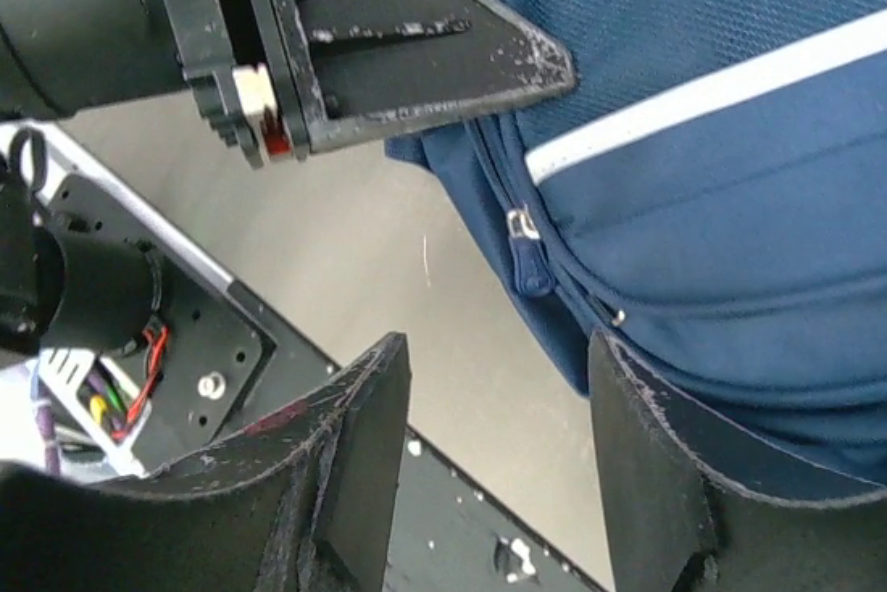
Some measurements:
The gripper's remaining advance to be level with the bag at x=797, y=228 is 0.034 m.
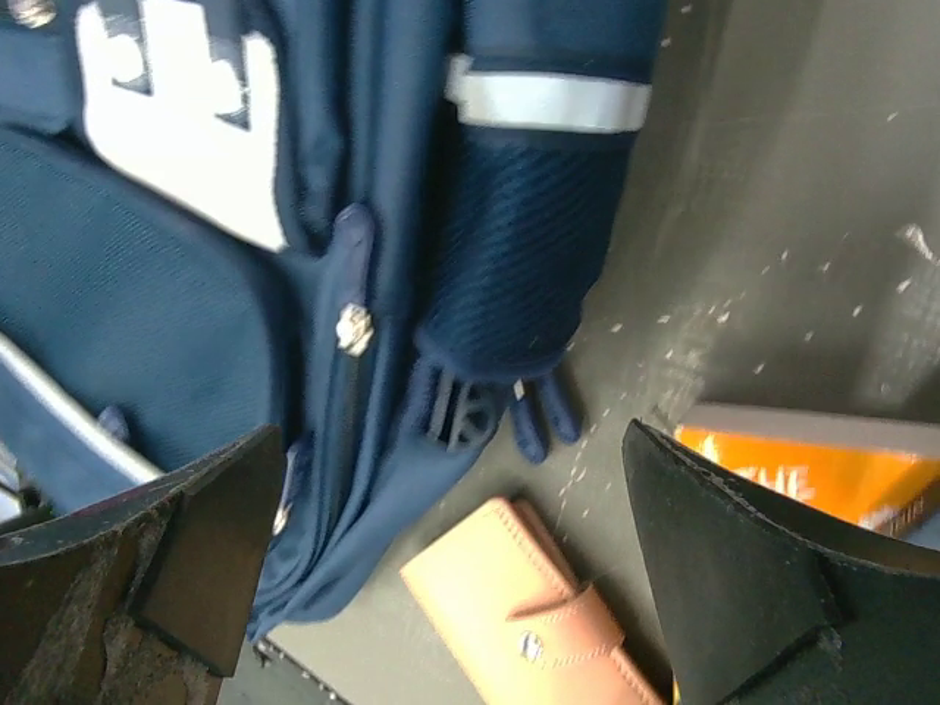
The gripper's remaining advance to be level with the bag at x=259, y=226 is 0.067 m.
